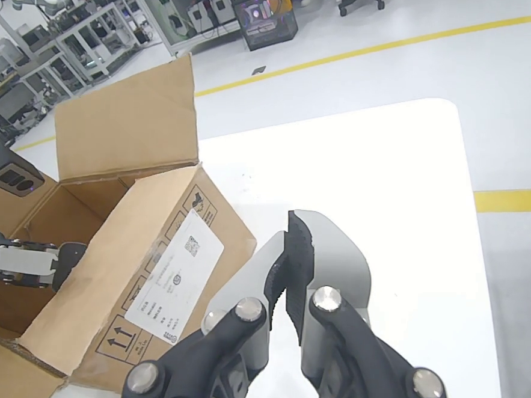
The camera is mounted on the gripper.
**Question:** What's the distance to the white label at <162, 309> from the camera position? Measure in centimeters. Number only.
**Answer:** 28.2

**Question:** How long is the white label at <162, 309>? Measure in centimeters. Number only.
**Answer:** 12.7

